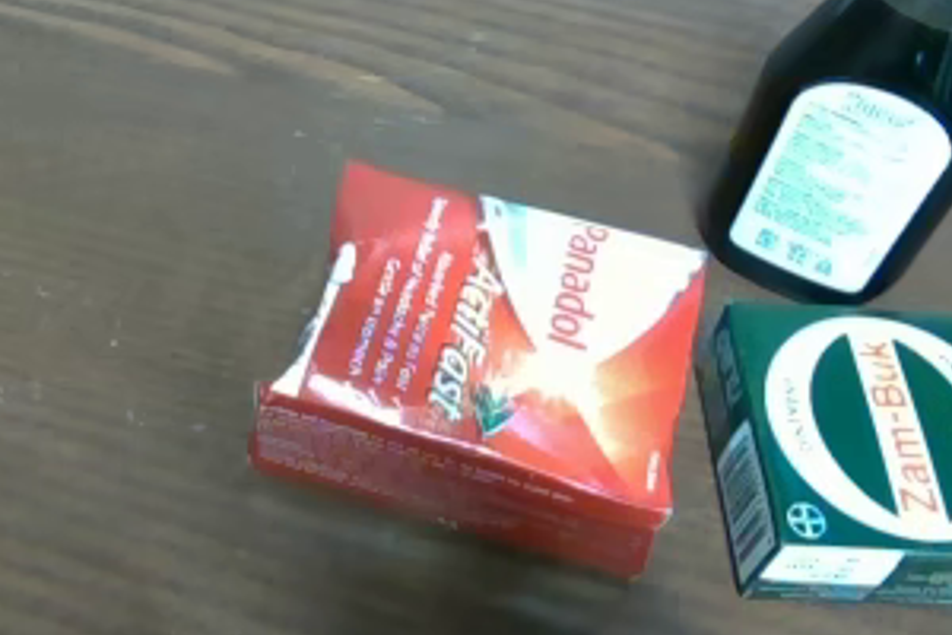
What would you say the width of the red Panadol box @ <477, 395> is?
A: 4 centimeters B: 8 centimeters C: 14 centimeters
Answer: B
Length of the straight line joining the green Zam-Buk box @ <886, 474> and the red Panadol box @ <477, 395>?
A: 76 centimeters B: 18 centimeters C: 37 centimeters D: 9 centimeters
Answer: D
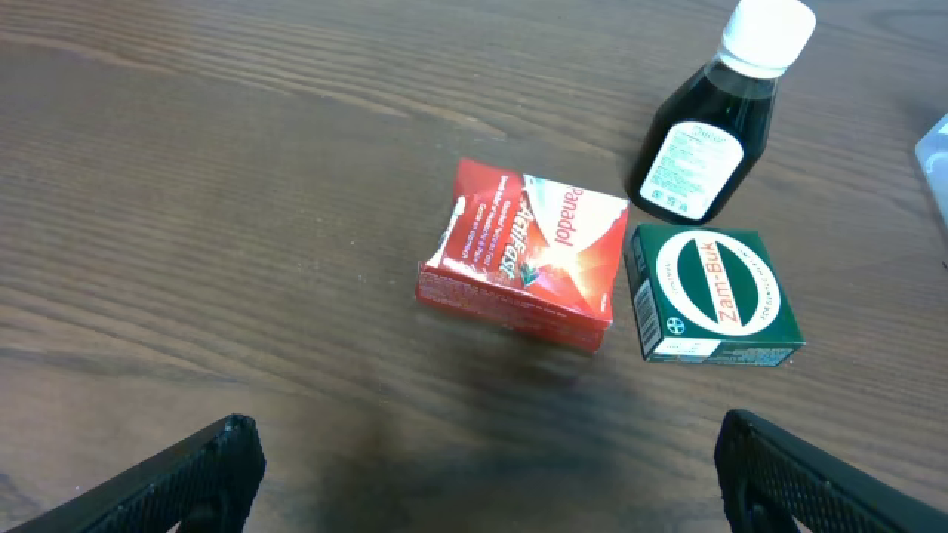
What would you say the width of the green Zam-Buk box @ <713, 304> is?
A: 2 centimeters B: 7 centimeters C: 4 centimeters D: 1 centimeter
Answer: B
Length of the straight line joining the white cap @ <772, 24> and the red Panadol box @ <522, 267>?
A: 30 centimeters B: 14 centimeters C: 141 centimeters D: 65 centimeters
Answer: B
